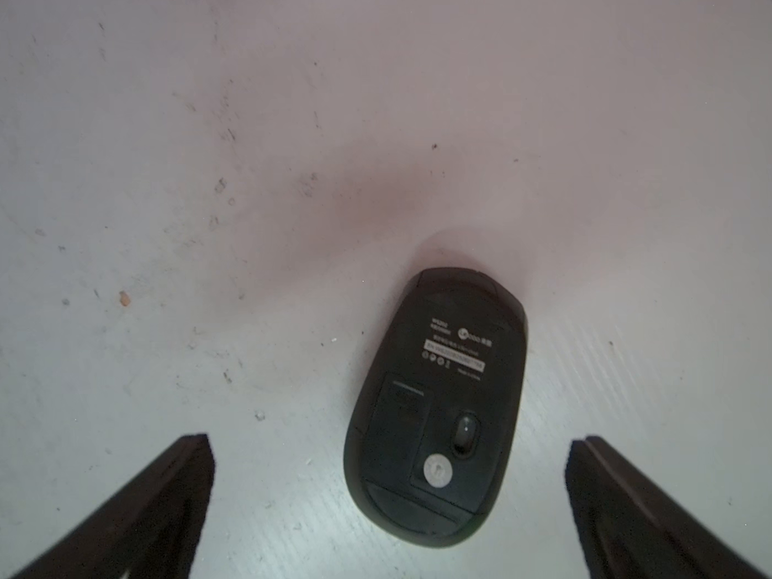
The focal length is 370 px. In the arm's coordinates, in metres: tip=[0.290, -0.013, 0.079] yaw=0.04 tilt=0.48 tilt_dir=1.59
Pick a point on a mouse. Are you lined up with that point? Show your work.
Mouse: pixel (435, 409)
Going straight down, the gripper lands at: (397, 395)
Error right in the picture ≈ 0.015 m
Error up in the picture ≈ -0.005 m
Picture right, in the arm's axes = (cos(yaw), sin(yaw)) = (cos(0.04), sin(0.04)) = (0.999, 0.040)
Picture up, in the arm's axes = (-sin(yaw), cos(yaw)) = (-0.040, 0.999)
Move = error right × picture right + error up × picture up = 0.015 × (0.999, 0.040) + (-0.005) × (-0.040, 0.999) = (0.015, -0.004) m
Target = tip + move = (0.290, -0.013) + (0.015, -0.004) = (0.305, -0.017) m
Length of the move = √(0.015² + (-0.004)²) = 0.016 m
Lined up (within 0.02 m)? 0.016 < 0.02, so yes
